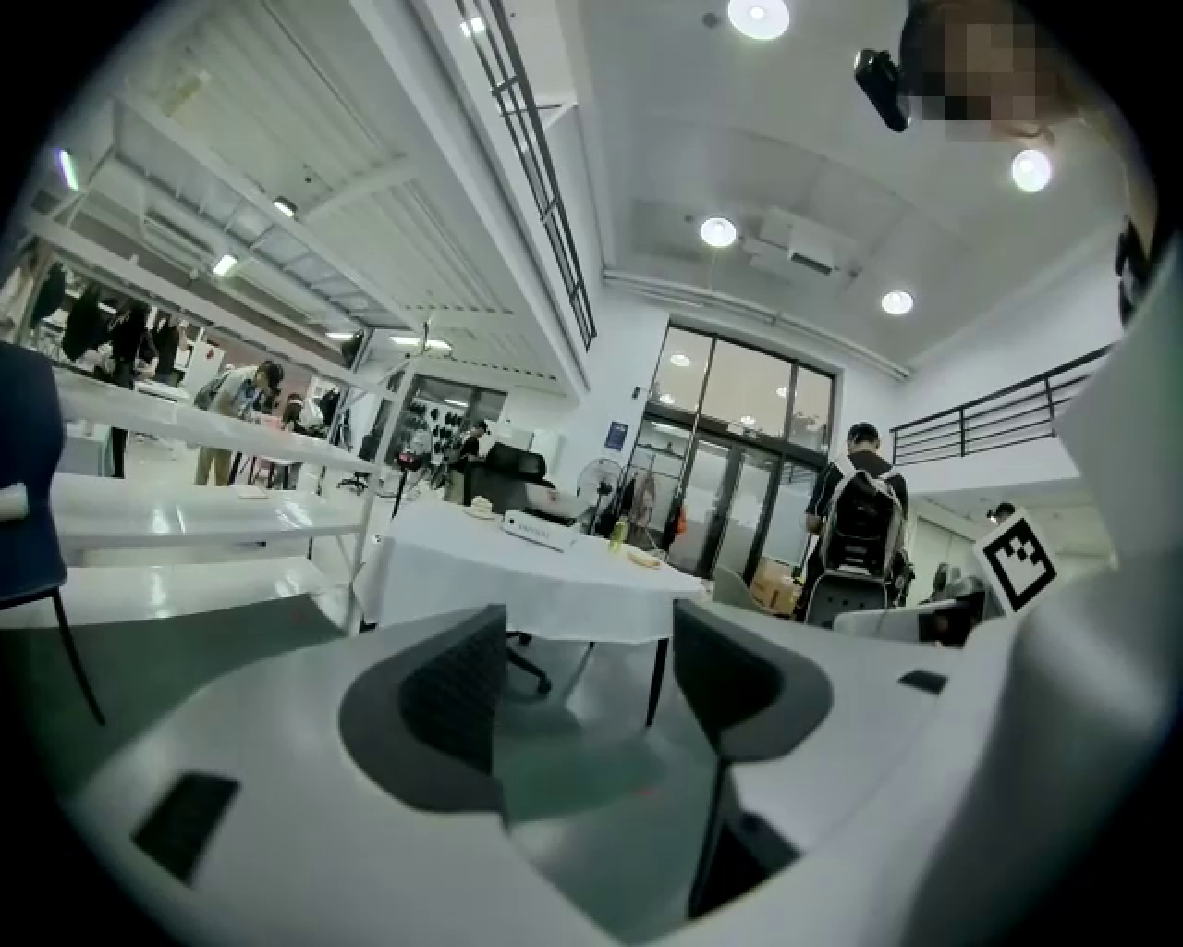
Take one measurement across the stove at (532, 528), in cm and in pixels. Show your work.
Real span ≈ 28.1 cm
Edges: (504, 519), (574, 542)
Span in the image = √((574 − 504)² + (542 − 519)²) = 74 px
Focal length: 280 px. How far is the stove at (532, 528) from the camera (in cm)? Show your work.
Distance = focal length × real span ÷ span in the image = 280 × 28.1 ÷ 74 = 106.3 cm
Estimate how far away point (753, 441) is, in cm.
437.6
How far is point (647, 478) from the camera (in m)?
4.153
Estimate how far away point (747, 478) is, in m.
4.403
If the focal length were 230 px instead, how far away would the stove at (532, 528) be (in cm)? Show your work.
Distance = focal length × real span ÷ span in the image = 230 × 28.1 ÷ 74 = 87.3 cm
